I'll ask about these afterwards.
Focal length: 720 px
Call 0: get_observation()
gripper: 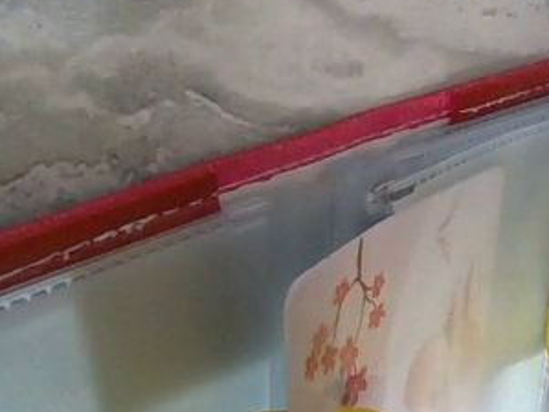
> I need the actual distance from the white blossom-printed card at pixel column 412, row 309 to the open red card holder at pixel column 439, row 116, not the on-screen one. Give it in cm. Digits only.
2.9
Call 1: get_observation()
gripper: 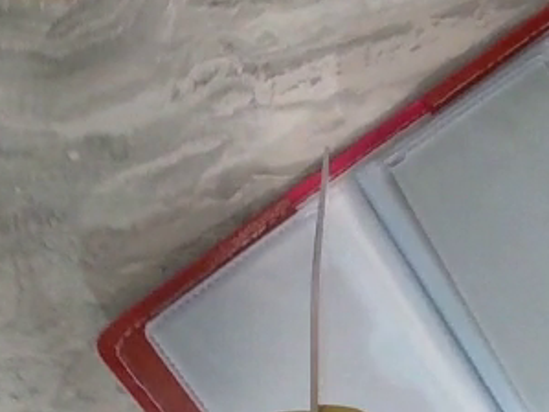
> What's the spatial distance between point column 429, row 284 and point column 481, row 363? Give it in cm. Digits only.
2.7
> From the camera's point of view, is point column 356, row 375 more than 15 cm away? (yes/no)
Yes.
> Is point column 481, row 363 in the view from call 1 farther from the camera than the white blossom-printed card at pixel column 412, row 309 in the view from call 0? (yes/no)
Yes.
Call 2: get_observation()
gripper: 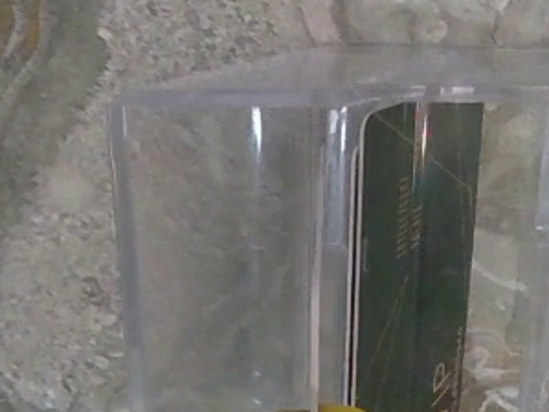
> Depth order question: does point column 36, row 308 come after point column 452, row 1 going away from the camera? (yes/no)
Yes.
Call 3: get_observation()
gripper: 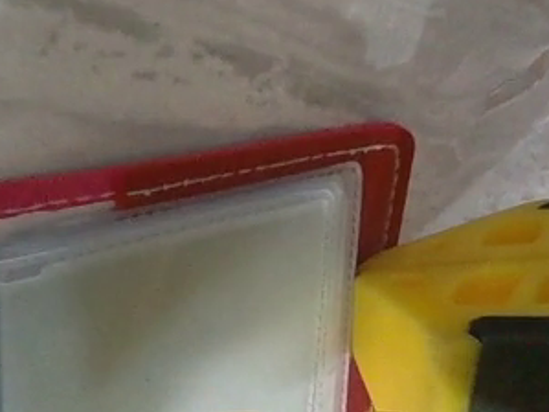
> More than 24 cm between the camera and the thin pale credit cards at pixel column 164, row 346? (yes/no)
No.
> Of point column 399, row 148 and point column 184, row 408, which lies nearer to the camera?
point column 184, row 408
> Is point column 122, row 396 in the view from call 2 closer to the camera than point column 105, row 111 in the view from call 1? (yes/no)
No.
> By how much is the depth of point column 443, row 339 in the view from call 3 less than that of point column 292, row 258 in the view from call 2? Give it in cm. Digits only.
7.9
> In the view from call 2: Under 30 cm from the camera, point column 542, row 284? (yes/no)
Yes.
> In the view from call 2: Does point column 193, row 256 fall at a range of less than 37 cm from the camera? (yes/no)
Yes.
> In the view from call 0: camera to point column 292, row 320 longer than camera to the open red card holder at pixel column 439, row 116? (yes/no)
No.
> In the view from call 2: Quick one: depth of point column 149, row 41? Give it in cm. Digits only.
16.5
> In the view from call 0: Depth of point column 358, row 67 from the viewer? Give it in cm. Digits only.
9.7
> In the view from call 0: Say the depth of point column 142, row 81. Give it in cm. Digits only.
8.0
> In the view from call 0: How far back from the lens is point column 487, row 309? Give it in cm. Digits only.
12.1
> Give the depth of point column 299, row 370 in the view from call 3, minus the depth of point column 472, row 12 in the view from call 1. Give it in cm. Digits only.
-6.3
